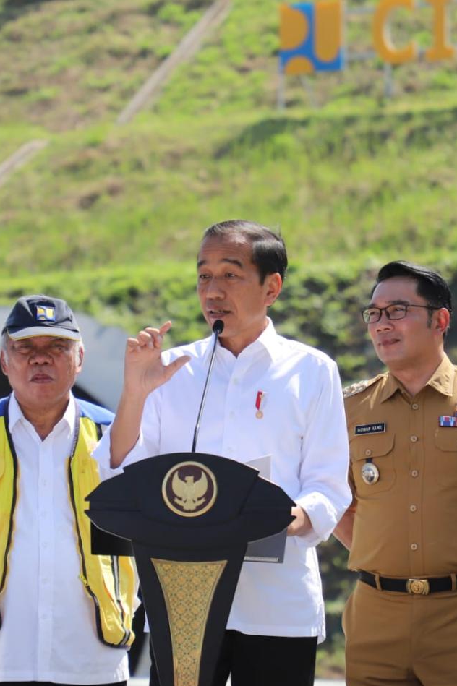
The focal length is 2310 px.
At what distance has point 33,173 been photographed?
3686cm

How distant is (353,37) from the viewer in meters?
43.3

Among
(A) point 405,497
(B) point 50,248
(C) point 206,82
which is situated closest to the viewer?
(A) point 405,497

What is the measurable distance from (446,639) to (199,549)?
6.44ft

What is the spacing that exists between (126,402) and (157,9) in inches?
1808

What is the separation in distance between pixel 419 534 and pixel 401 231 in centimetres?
2007

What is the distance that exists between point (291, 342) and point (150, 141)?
30.8 m

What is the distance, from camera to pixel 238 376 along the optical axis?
227 inches

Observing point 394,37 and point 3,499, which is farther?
point 394,37

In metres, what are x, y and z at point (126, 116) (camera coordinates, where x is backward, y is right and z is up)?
(-42.08, -1.85, 4.13)

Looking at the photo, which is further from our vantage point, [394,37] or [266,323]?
[394,37]

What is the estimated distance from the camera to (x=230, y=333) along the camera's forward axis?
18.9ft

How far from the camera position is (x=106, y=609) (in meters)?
5.83

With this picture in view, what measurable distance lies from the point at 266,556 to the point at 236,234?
1.06 metres

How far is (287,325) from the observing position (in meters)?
20.5

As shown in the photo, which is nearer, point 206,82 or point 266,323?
point 266,323

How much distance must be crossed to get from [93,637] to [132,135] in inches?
1258

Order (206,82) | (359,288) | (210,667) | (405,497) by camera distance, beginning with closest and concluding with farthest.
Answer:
(210,667) < (405,497) < (359,288) < (206,82)

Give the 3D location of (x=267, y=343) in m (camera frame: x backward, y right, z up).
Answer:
(-5.82, 0.10, 0.00)

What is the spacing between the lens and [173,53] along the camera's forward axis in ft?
153

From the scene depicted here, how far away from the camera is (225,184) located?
3220 centimetres

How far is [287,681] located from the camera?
5407 millimetres

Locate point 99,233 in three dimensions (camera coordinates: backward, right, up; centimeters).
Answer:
(-3118, -174, 148)
